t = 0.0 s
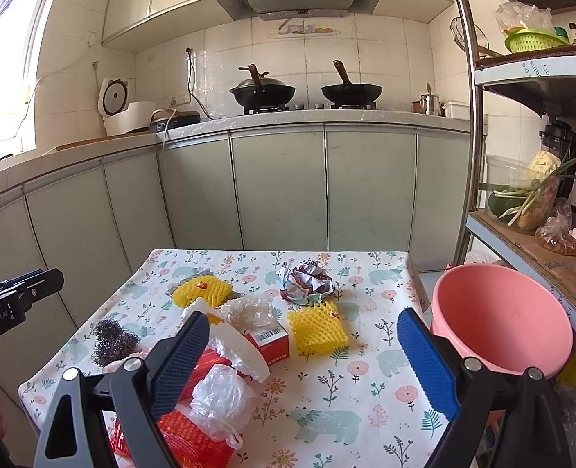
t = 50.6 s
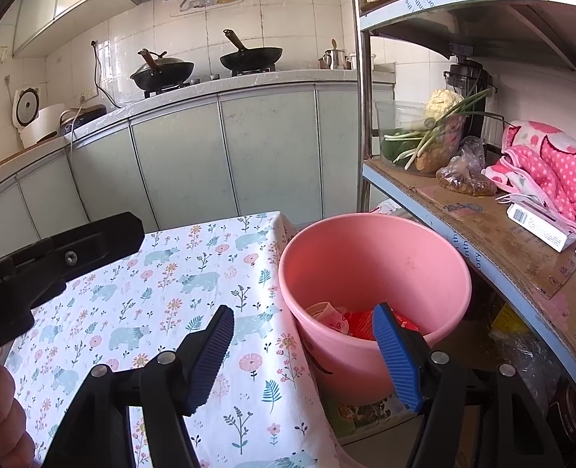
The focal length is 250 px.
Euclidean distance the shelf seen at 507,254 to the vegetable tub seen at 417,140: 12.5 in
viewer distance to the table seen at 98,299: 12.3 in
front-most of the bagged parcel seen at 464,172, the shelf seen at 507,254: the shelf
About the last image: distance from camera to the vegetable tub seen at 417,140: 18.2 in
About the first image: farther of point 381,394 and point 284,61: point 284,61
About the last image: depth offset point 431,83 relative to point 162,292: 15.8 in
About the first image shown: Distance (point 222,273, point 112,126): 53.7 in
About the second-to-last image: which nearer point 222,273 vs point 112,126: point 222,273
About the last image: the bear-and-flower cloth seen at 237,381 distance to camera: 8.1 in
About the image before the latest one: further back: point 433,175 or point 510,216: point 433,175
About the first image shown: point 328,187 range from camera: 41.6 in
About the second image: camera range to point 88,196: 36.7 in
